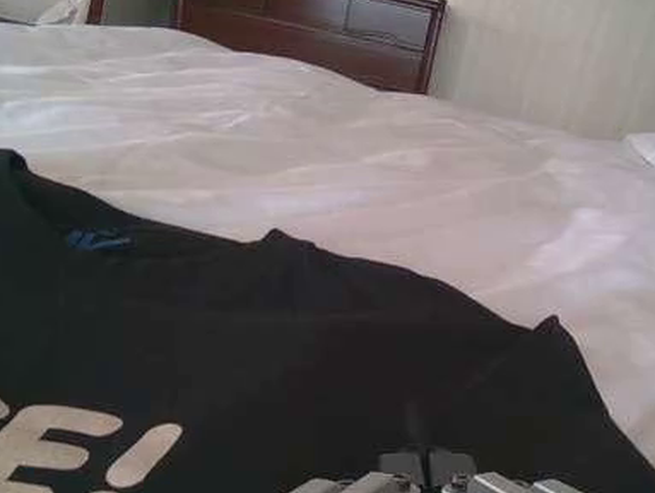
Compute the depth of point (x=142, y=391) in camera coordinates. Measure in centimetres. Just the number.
26.2

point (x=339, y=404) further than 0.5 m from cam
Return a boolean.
False

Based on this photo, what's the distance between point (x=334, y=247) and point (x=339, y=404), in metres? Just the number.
0.192

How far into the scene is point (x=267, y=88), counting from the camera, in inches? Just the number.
40.8

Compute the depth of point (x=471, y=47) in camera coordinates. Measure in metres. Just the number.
3.256

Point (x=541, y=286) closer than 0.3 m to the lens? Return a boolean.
False

